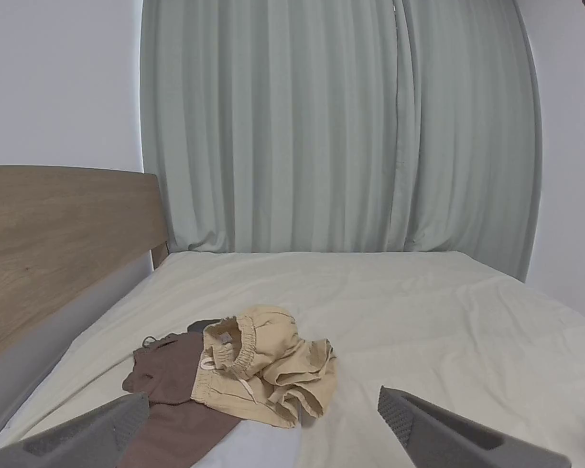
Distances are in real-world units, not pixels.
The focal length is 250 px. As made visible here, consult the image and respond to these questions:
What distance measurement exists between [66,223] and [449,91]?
2.08 meters

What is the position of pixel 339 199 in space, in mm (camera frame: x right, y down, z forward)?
(280, -206, 1489)

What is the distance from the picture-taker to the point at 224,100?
128.5 cm

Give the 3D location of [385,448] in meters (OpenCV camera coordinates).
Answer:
(0.163, 0.333, 0.300)

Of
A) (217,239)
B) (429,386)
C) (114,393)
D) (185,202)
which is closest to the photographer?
(114,393)

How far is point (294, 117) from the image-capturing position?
4.524ft

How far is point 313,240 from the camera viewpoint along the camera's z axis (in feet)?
4.97

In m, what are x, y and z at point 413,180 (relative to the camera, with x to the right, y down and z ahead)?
(0.748, -0.338, 1.481)

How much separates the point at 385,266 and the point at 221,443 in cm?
115.5

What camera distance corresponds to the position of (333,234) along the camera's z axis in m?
1.54

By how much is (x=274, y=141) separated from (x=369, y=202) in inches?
26.38

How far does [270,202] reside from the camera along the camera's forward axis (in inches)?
55.92

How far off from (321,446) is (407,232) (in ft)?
4.98

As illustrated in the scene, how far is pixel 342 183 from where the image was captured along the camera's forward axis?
4.796 feet

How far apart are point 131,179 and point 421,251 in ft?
5.67

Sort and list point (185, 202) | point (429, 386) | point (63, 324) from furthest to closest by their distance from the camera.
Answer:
point (185, 202) → point (63, 324) → point (429, 386)

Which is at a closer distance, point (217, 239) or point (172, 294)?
point (172, 294)

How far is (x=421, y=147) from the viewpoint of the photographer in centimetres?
149.0

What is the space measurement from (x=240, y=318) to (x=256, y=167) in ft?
3.68

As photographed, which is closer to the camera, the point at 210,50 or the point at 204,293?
the point at 204,293

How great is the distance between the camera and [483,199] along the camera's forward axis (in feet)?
5.17

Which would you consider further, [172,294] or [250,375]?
[172,294]

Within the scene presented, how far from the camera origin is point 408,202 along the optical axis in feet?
4.89
